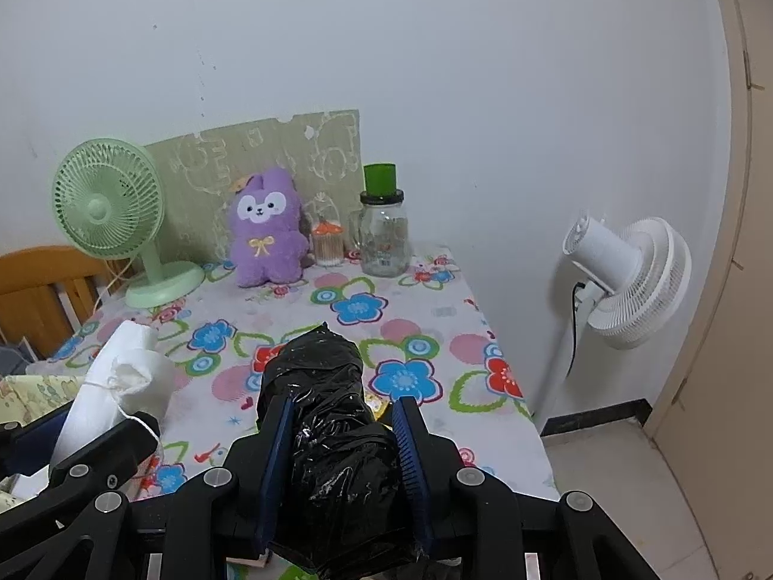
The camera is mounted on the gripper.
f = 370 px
**Question:** Numbering them 1 and 2 from the right in this photo, which gets number 1, the white floor fan or the purple plush toy?
**Answer:** the white floor fan

**Question:** For someone standing across from the camera and looking straight back at it, is the white floor fan to the right or left of the purple plush toy?
**Answer:** left

